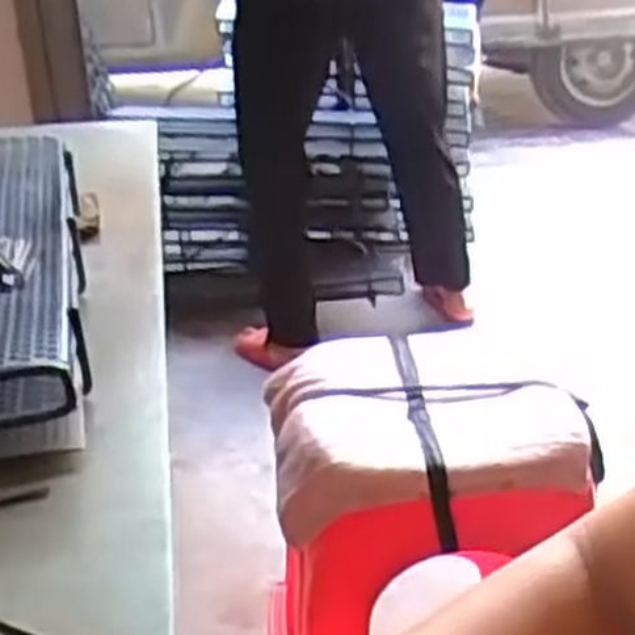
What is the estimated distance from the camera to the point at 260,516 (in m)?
1.74

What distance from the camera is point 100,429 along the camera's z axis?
2.738ft

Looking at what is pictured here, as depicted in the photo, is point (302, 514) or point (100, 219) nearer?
point (302, 514)

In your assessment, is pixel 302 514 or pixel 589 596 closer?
pixel 589 596

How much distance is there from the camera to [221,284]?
9.004 feet

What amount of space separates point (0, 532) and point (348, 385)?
504mm

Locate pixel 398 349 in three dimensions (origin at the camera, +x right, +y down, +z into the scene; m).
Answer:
(0.094, 0.037, 1.208)

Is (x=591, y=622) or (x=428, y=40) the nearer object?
(x=591, y=622)

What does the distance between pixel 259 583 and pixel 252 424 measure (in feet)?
1.58

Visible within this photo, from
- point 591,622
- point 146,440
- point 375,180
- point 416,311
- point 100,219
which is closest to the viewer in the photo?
point 591,622

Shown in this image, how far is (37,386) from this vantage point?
77.0 centimetres

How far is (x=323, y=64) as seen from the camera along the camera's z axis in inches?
102.57

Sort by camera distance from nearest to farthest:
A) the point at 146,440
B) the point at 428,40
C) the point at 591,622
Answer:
the point at 591,622 → the point at 146,440 → the point at 428,40

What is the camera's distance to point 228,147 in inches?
104.83

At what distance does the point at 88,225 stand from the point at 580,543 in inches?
41.92

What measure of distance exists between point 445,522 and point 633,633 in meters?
0.70

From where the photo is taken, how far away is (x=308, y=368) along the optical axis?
118.4 cm

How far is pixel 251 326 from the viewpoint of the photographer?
2.40 metres

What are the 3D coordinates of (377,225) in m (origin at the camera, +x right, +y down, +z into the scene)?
(0.161, -0.243, 2.801)

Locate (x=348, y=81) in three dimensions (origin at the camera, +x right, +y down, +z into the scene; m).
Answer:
(0.080, -0.570, 2.620)

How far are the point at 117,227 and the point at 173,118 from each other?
4.290 ft

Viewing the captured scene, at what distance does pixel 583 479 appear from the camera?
3.278 feet

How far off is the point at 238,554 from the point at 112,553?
972mm
